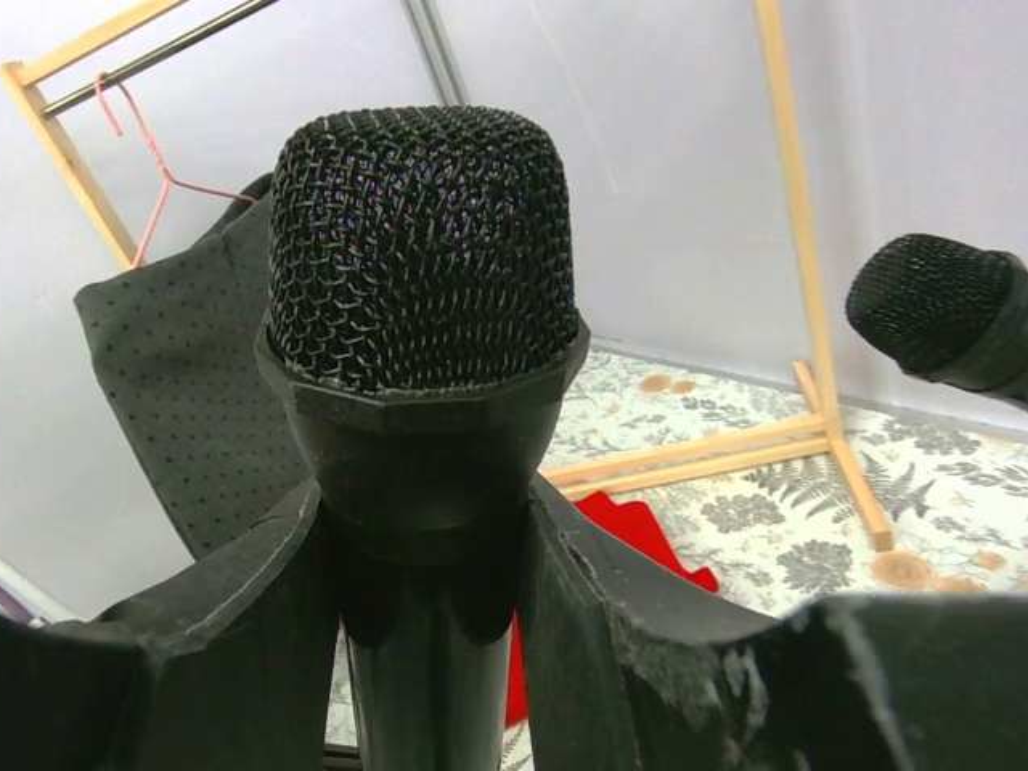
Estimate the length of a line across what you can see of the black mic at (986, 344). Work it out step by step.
Actual span: about 4.5 cm
Edge pixels: (969, 391), (1019, 260)
Span in pixels = sqrt((1019 - 969)^2 + (391 - 260)^2) = 140 px
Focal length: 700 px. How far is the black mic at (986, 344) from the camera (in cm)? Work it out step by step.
Depth = focal length * actual span / span in pixels = 700 * 4.5 / 140 = 22.5 cm
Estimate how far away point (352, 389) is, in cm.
9.1
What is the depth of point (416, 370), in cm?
9.0
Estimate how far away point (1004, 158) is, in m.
0.51
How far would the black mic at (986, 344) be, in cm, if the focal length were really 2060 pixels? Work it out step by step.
Depth = focal length * actual span / span in pixels = 2060 * 4.5 / 140 = 66.2 cm
